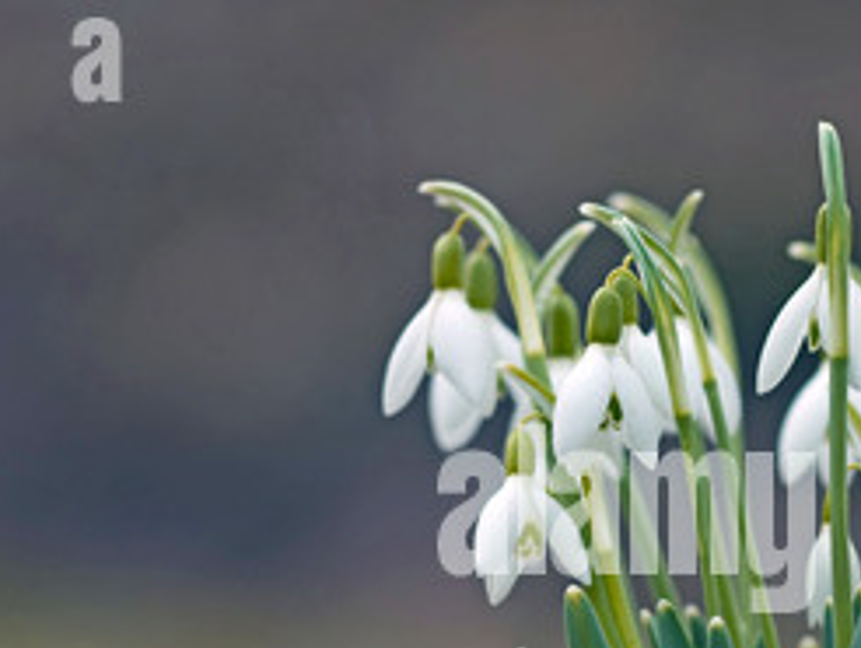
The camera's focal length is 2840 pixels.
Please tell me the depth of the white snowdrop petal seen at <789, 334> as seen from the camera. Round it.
17 inches
